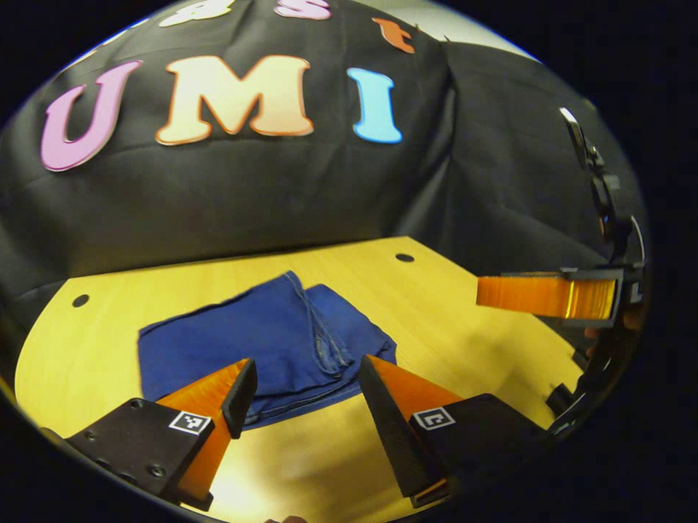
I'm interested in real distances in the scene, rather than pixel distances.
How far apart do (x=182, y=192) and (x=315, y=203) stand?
309mm

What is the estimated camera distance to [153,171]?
0.294m

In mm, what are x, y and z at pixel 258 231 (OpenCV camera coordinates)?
(-206, -80, 496)

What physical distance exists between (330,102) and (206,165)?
0.323 metres

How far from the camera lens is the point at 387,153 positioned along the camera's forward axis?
56.2 cm

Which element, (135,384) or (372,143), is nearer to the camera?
(135,384)

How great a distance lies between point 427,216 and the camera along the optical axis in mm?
745

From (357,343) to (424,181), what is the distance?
61.6cm

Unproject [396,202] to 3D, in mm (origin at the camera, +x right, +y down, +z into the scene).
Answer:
(150, -201, 671)

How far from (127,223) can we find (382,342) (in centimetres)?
55.2

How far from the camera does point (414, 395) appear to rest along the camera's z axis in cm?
9.3

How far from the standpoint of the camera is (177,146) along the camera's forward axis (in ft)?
0.987

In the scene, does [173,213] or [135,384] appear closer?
[135,384]

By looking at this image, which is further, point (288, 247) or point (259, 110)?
point (288, 247)

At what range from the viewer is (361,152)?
52.4 cm

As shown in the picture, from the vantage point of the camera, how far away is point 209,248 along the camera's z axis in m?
0.451

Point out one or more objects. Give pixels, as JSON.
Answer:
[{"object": "yellow wooden table", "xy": [458, 327]}, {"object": "dark blue jeans", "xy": [269, 341]}]

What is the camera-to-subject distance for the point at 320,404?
23.2 centimetres
